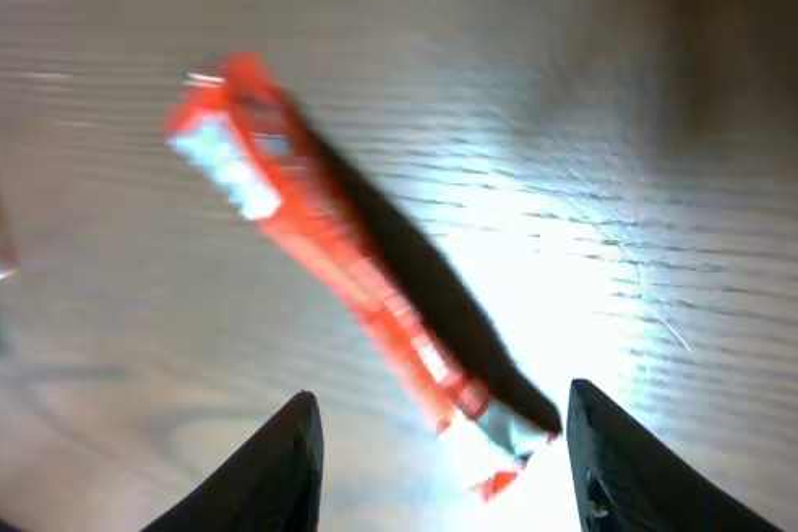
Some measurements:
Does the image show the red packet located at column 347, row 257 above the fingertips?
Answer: Yes
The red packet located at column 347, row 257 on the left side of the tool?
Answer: Yes
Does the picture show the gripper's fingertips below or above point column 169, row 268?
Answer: Below
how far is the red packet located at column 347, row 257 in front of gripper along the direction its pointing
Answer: 5.9 cm
